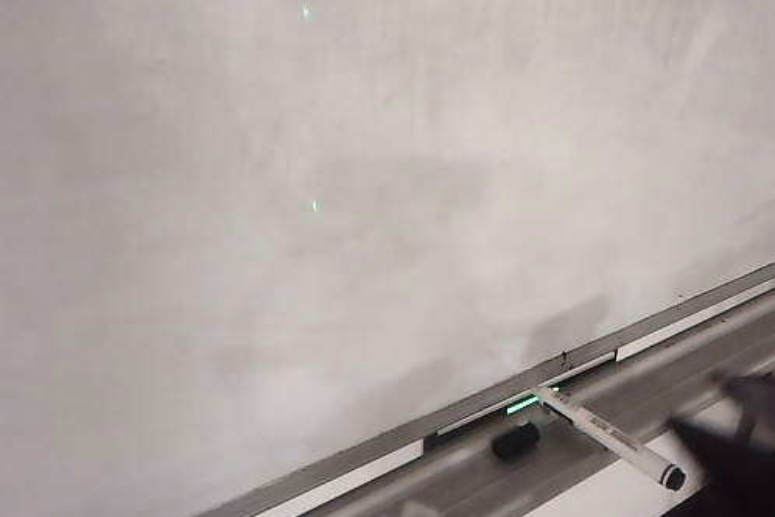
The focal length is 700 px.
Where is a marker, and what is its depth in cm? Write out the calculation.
Pixel: (584, 421)
Endpoints: (536, 387), (682, 483)
Span in pixels = sqrt((682 - 536)**2 + (483 - 387)**2) = 175 px
Real span ~ 11.9 cm
Depth = focal length * real span / span in pixels = 700 * 11.9 / 175 = 47.6 cm
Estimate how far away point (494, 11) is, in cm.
34.6
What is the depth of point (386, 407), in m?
0.436
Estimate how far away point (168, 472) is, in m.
0.356
